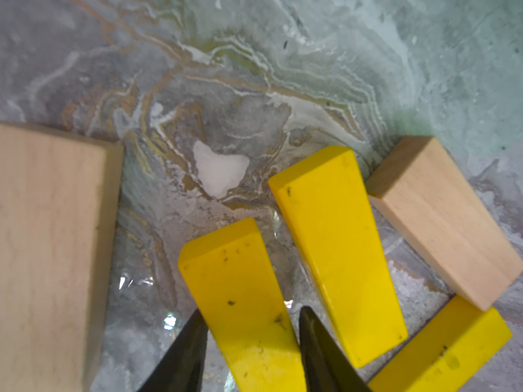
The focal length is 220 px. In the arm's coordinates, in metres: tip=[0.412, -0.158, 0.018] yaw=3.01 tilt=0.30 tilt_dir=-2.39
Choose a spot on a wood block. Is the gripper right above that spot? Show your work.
Wood block: pixel (420, 192)
Where the gripper would land: (253, 316)
Error right in the image ≈ 0.064 m
Error up in the image ≈ 0.051 m
Image right, in the arm's axes = (cos(yaw), sin(yaw)) = (cos(3.01), sin(3.01)) = (-0.991, 0.131)
Image up, in the arm's axes = (-sin(yaw), cos(yaw)) = (-0.131, -0.991)
Move = error right * image right + error up * image up = 0.064 * (-0.991, 0.131) + 0.051 * (-0.131, -0.991) = (-0.070, -0.042) m
Target = tip + move = (0.412, -0.158) + (-0.070, -0.042) = (0.342, -0.200) m
Distance to move = sqrt((-0.070)^2 + (-0.042)^2) = 0.082 m
Lined up (within 0.02 m)? 0.082 >= 0.02, so no
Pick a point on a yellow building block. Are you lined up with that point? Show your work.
Yellow building block: pixel (453, 346)
Where the gripper would land: (253, 316)
Error right in the image ≈ 0.100 m
Error up in the image ≈ -0.026 m
Image right, in the arm's axes = (cos(yaw), sin(yaw)) = (cos(3.01), sin(3.01)) = (-0.991, 0.131)
Image up, in the arm's axes = (-sin(yaw), cos(yaw)) = (-0.131, -0.991)
Move = error right * image right + error up * image up = 0.100 * (-0.991, 0.131) + (-0.026) * (-0.131, -0.991) = (-0.096, 0.039) m
Target = tip + move = (0.412, -0.158) + (-0.096, 0.039) = (0.316, -0.119) m
Distance to move = sqrt((-0.096)^2 + 0.039^2) = 0.104 m
Lined up (within 0.02 m)? 0.104 >= 0.02, so no
